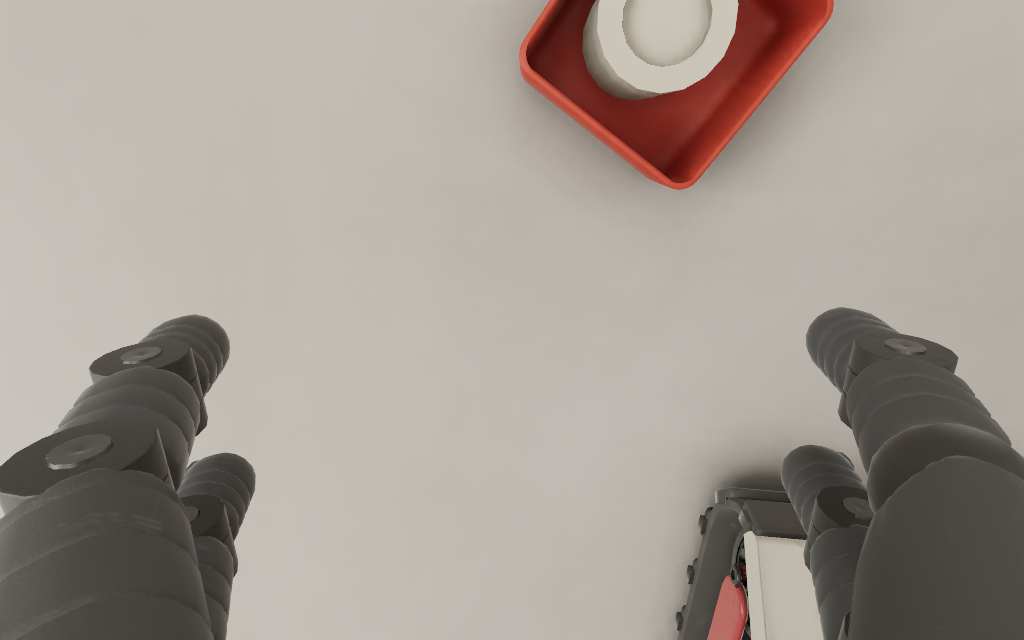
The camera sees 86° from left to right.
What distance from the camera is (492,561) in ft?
1.281

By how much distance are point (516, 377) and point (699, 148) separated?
0.166 metres

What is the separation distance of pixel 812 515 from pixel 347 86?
282 millimetres

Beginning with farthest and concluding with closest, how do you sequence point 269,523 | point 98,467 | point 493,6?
point 269,523, point 493,6, point 98,467

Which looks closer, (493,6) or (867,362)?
(867,362)

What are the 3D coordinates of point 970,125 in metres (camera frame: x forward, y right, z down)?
(0.291, 0.242, -0.103)

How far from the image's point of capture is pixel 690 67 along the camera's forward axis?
0.742 feet

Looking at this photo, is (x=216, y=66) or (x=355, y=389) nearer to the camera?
(x=216, y=66)

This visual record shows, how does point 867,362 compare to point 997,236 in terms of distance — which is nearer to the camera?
point 867,362

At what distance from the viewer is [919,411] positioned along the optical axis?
0.081m

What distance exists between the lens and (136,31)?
0.932ft

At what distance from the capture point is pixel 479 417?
353 millimetres

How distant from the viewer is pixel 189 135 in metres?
0.300

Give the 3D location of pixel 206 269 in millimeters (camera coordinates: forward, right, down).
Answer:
(325, -180, -30)

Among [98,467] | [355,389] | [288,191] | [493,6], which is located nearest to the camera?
[98,467]

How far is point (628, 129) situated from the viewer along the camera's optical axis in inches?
11.49

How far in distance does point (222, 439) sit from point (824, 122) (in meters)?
0.406

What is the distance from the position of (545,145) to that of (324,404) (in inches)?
8.26

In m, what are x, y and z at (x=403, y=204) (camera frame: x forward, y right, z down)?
(0.310, -0.061, -0.065)

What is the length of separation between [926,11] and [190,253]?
0.413m

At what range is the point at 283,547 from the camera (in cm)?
39.0

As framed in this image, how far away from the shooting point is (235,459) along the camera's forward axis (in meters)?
0.137

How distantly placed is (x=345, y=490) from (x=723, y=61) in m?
0.344
